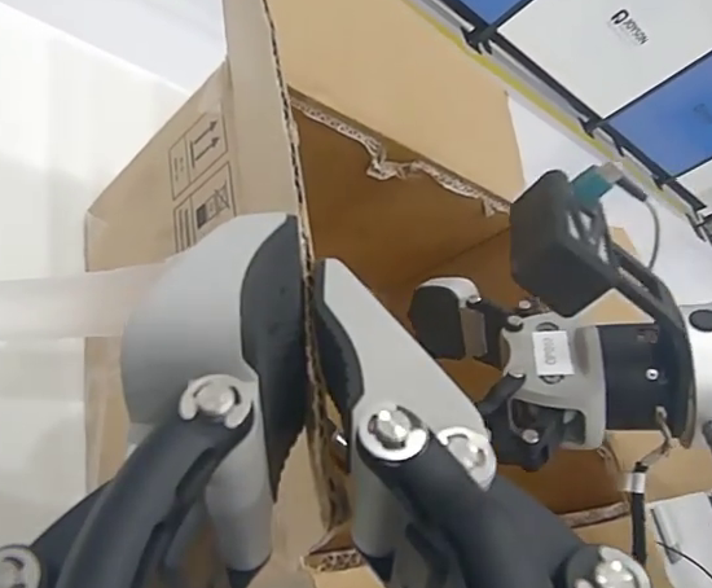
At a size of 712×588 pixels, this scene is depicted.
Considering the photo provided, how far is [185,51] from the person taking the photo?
60.61 inches

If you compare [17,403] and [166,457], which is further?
[17,403]

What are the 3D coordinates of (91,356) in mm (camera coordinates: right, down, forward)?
(-152, 36, 346)

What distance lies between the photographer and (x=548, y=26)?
327.9cm

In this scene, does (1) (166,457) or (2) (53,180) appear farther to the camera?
(2) (53,180)

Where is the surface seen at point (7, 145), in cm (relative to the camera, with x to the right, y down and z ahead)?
(-22.2, -9.5, 37.1)

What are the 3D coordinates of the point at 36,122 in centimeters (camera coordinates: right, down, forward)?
(-21.5, -11.6, 39.4)

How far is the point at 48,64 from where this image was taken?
16.51 inches

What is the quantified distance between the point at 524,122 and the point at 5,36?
318.4cm

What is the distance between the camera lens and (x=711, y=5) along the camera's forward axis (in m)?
3.34

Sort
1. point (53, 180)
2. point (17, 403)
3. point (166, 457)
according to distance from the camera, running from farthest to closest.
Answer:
point (53, 180)
point (17, 403)
point (166, 457)

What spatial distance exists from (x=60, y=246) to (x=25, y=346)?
72 mm

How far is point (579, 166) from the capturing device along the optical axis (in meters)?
3.71

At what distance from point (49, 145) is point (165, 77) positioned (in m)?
1.16

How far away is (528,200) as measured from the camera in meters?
0.30

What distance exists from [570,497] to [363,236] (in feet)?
0.74

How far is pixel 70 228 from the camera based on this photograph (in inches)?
15.06

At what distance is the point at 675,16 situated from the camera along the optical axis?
11.023 ft

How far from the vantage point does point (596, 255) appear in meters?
0.26

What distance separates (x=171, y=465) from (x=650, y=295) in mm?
260

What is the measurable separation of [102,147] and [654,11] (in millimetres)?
3665

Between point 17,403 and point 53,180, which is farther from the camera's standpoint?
point 53,180

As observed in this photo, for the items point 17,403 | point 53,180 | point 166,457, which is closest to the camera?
point 166,457
